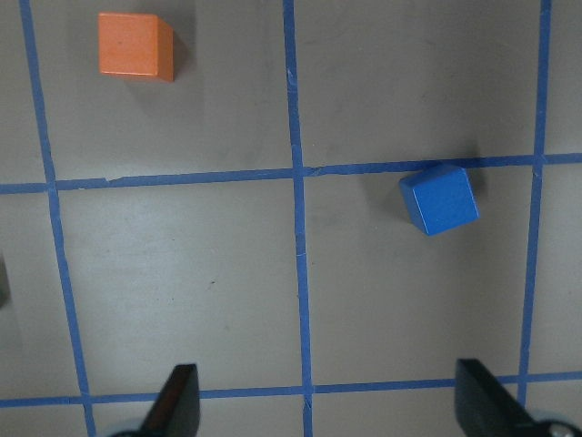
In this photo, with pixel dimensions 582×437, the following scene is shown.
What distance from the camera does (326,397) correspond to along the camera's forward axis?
0.462m

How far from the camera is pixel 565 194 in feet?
1.368

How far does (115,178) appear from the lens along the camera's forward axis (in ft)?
1.353

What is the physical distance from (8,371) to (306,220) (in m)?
0.361

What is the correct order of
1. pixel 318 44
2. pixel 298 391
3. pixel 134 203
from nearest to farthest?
pixel 318 44 < pixel 134 203 < pixel 298 391

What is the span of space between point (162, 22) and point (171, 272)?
0.766 ft

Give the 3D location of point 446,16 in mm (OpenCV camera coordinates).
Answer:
(141, -185, 383)

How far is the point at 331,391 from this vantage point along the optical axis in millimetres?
461

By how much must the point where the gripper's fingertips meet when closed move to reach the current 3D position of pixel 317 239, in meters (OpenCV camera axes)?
(0.014, -0.038, 0.265)

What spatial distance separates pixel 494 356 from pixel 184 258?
0.346 metres

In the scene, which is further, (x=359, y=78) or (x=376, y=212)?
(x=376, y=212)

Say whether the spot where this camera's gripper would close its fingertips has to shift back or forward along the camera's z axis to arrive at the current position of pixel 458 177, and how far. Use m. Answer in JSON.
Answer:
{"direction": "forward", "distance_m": 0.201}

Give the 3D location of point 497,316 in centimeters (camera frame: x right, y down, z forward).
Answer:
(21.7, 10.2, 44.4)

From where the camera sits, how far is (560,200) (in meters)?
0.418

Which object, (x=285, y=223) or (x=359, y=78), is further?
(x=285, y=223)

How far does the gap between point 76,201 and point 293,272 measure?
226 millimetres

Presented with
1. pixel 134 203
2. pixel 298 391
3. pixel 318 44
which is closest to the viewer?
pixel 318 44

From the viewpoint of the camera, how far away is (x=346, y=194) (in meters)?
0.416

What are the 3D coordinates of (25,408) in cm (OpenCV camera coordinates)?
(-29.2, 20.7, 46.0)

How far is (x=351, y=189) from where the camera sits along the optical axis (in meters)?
0.415

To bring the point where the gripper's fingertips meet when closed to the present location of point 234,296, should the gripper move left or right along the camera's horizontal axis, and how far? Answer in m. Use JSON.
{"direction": "left", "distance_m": 0.072}

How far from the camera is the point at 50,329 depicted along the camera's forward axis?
1.452 ft

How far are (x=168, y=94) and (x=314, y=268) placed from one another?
0.721 feet

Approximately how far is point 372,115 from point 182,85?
0.181 metres

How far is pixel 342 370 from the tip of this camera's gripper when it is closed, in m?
0.316

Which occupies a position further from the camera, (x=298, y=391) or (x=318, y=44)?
(x=298, y=391)

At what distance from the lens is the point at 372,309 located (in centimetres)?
44.1
